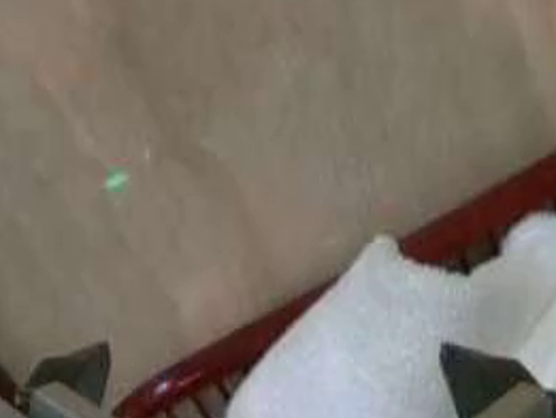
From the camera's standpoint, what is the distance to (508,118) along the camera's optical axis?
1.162 ft

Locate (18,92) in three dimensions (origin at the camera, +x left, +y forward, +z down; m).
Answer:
(0.125, 0.322, -0.042)

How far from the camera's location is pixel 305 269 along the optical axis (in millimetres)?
387

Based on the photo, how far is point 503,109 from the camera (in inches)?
13.83

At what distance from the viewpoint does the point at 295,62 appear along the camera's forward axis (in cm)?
33.0

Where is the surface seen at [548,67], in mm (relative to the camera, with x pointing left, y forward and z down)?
(-132, 343, -53)

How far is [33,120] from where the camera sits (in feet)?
1.081

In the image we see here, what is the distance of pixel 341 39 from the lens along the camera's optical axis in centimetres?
32.7

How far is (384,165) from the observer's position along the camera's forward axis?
0.360 m

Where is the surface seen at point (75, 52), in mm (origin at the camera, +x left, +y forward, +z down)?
(95, 315, -55)

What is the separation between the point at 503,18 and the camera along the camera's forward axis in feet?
1.079

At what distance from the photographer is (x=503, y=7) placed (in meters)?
0.327
